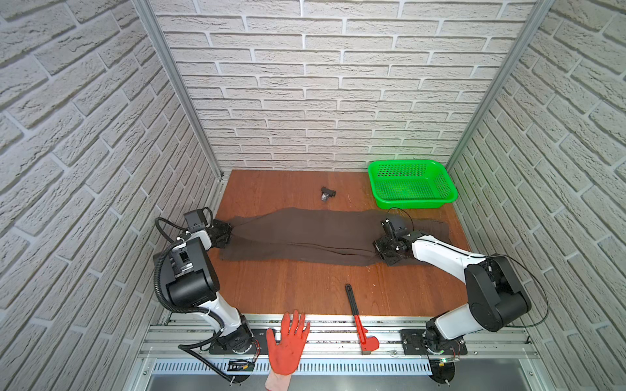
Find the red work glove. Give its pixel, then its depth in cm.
(289, 352), 71.8 cm
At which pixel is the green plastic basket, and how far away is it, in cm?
(422, 183), 121.9 cm
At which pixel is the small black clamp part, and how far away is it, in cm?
(326, 193), 113.9 cm
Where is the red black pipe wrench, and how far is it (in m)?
(367, 344), 0.743 m
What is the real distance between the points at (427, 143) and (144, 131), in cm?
115.1
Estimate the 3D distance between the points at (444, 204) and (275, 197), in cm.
80.3
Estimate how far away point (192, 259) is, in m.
0.525
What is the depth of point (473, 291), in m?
0.478
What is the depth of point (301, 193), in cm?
116.8
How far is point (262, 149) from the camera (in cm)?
116.9
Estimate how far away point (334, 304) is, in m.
0.833
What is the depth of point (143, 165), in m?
0.738
